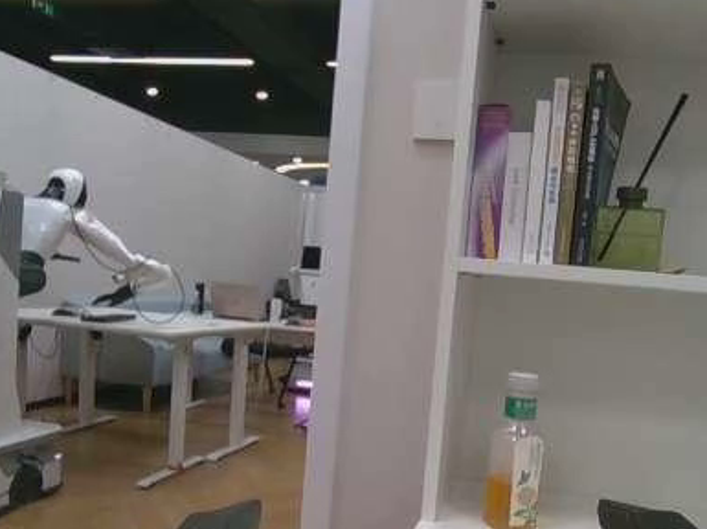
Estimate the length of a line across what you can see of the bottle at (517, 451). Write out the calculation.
Physical size ≈ 6.4 cm
Edge pixels: (491, 449), (542, 454)
Size in pixels = √((542 − 491)² + (454 − 449)²) = 51 px
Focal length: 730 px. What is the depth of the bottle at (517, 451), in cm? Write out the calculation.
Distance = focal length × physical size / size in pixels = 730 × 6.4 / 51 = 91.6 cm
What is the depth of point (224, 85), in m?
6.742
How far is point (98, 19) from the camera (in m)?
6.766
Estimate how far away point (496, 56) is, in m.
1.066
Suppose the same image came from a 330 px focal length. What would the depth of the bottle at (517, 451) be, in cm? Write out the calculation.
Distance = focal length × physical size / size in pixels = 330 × 6.4 / 51 = 41.4 cm
